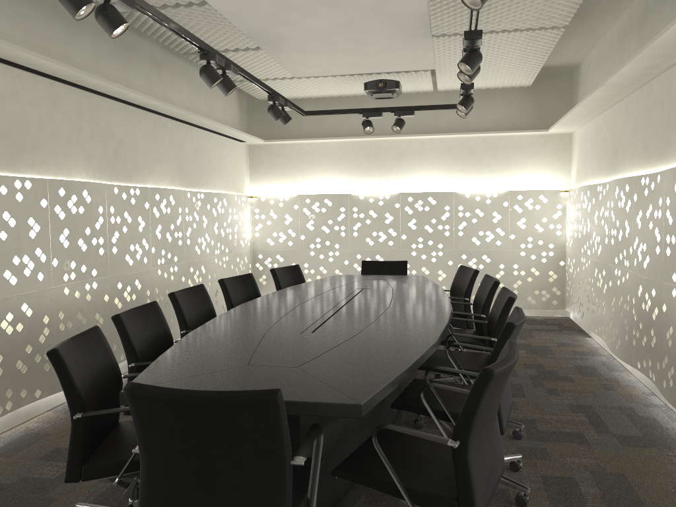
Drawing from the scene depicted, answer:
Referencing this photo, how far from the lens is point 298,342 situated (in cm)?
240

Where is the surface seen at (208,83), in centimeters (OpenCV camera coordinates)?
(-71, -93, 320)

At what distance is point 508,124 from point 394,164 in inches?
52.5

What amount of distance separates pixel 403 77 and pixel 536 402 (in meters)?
3.40

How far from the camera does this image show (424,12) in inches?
112

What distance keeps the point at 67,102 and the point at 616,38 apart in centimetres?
411

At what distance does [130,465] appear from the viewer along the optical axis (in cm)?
192

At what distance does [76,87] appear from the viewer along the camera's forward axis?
381cm

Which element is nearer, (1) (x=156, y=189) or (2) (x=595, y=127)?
(1) (x=156, y=189)

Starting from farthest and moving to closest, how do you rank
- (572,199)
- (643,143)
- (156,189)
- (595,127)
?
(572,199), (595,127), (156,189), (643,143)

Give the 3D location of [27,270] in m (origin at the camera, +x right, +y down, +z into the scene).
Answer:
(-1.81, 0.10, 3.41)

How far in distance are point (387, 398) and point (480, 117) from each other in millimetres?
4523

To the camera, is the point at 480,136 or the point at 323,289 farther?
the point at 480,136

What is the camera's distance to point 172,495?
153cm

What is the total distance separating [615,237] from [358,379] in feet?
10.9

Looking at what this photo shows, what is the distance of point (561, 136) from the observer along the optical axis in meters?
6.40

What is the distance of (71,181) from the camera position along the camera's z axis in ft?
12.1

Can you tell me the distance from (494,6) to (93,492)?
11.7ft

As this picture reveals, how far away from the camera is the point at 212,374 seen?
1.93m

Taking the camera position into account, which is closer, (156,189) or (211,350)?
(211,350)

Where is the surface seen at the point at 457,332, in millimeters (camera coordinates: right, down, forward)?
(789, 522, 3874)

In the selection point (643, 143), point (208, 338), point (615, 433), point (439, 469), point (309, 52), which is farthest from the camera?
point (643, 143)

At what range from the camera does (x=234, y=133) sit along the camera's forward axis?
602 cm
